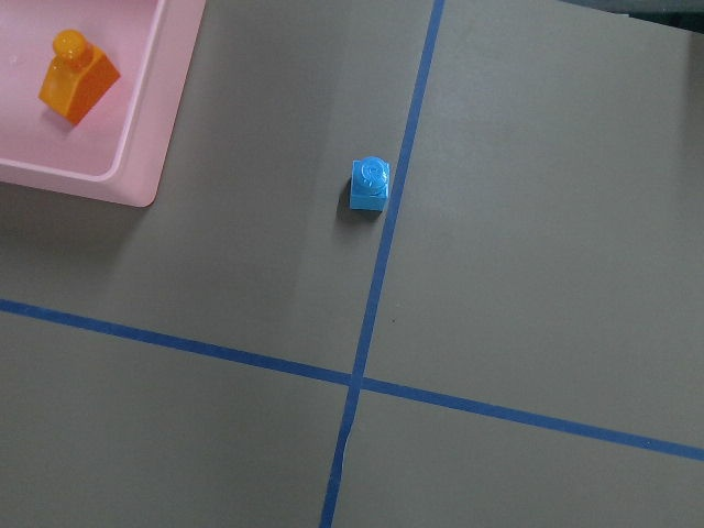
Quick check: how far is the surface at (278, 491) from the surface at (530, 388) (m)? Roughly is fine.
Close to 0.23 metres.
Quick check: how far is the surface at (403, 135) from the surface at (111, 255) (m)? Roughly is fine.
Close to 0.28 metres.
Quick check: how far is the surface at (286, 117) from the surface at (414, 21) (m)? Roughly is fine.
Close to 0.16 metres.
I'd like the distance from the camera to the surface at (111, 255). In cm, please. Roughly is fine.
It's about 44 centimetres away.
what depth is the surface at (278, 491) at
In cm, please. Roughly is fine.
Roughly 41 centimetres from the viewpoint.
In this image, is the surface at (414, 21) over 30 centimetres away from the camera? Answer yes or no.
yes
